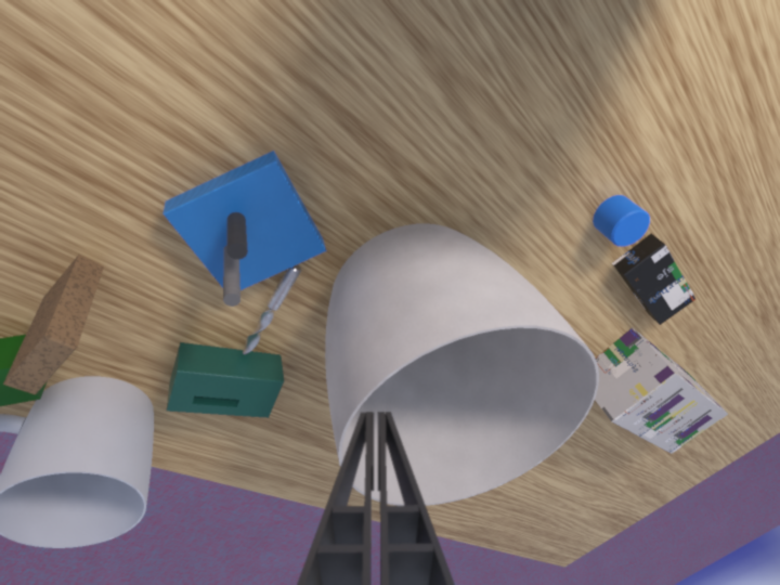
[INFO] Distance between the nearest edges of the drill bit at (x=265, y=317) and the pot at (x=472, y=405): 0.9 in
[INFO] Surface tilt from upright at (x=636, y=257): 1°
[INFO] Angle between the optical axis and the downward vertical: 41°
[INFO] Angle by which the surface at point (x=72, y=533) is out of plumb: 0°
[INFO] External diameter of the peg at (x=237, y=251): 0.4 in
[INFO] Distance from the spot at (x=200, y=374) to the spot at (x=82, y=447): 2.7 in
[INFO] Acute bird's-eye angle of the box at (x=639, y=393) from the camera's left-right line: 41°
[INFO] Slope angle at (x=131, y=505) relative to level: 90°
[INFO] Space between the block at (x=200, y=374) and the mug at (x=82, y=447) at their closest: 0.6 in
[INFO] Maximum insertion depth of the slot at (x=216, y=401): 0.2 in
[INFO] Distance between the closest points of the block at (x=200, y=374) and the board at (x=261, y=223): 2.0 in
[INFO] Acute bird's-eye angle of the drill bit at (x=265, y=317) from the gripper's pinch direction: 58°
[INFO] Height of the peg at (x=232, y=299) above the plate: 1.7 in
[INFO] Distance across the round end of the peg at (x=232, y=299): 0.3 in
